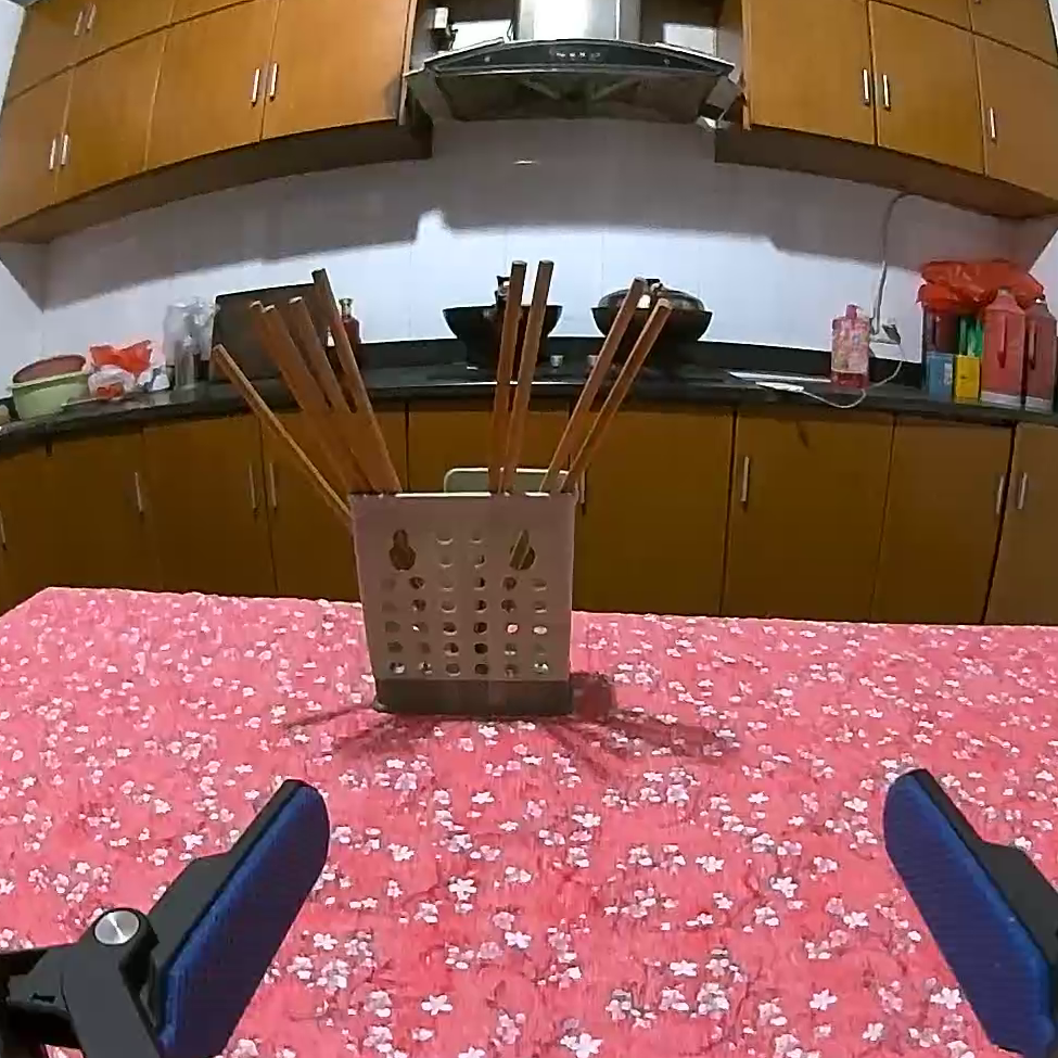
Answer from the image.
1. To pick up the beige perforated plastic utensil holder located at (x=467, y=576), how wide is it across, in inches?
about 5.0 in
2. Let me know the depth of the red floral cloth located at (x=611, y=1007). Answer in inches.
about 8.6 in
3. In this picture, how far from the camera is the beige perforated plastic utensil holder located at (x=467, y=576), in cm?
about 38.2 cm
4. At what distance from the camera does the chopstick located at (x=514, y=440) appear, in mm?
about 349 mm
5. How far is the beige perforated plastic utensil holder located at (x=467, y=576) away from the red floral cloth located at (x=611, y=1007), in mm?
about 247 mm
